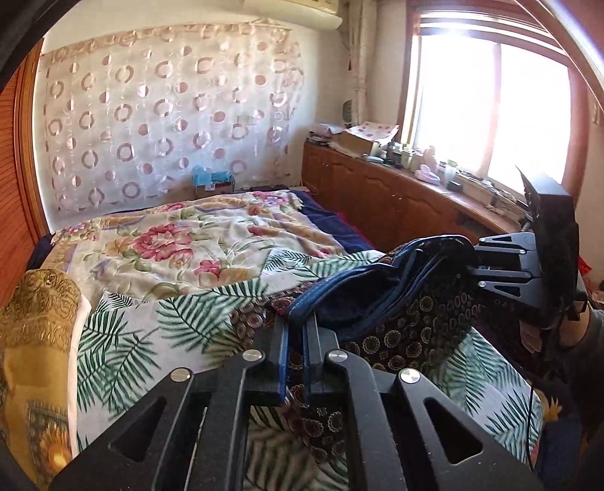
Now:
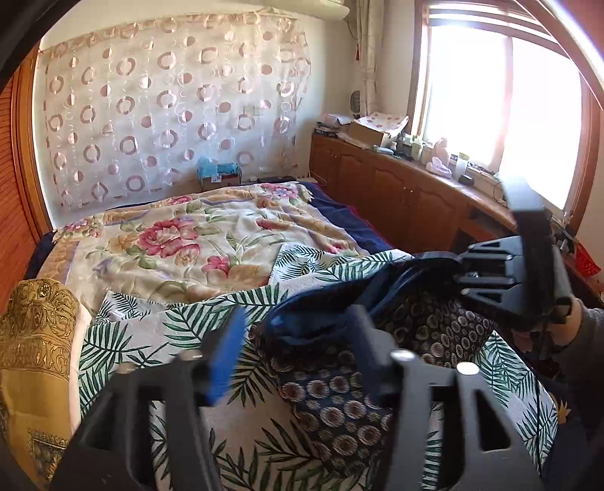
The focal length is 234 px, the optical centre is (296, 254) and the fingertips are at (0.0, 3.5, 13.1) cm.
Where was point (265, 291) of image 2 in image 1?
[247, 284]
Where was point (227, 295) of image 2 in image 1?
[214, 288]
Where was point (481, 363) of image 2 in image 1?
[454, 354]
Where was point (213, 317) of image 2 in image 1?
[200, 305]
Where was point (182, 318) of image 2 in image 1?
[173, 306]
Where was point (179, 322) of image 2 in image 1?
[170, 310]
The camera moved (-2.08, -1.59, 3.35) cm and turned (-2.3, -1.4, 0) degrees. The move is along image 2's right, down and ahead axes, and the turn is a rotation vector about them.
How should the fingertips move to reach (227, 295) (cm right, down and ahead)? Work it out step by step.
In image 1: (214, 288)
Lens distortion: small
Corrected for the turn = (214, 288) rotated by (2.3, 1.4, 0) degrees = (221, 278)
Shift in y = 278 - 295 = -17 px
Pixels from centre = 278 - 254 = 24 px
Depth = (focal length * move down - pixels from centre * move ahead) / shift = (234 * (-1.59) - 24 * 3.35) / (-17) = (-372.06 - 80.4) / (-17) = -452.46 / (-17) = 26.6 cm
Right of the camera ~ -8.1 cm
Down from the camera ~ 5.0 cm
Offset = (right, down, depth) - fingertips = (-8.1, 5.0, 26.6) - (0.0, 3.5, 13.1) = (-8.1, 1.5, 13.5) cm
Between the fingers? no
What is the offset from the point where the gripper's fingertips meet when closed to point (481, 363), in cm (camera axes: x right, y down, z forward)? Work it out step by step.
In image 1: (454, 354)
Lens distortion: too large to triangulate
Estimated depth ~ 19.5 cm
Right of the camera ~ 22.7 cm
Down from the camera ~ 13.4 cm
Offset = (right, down, depth) - fingertips = (22.7, 13.4, 19.5) - (0.0, 3.5, 13.1) = (22.7, 9.9, 6.4) cm
Between the fingers? no
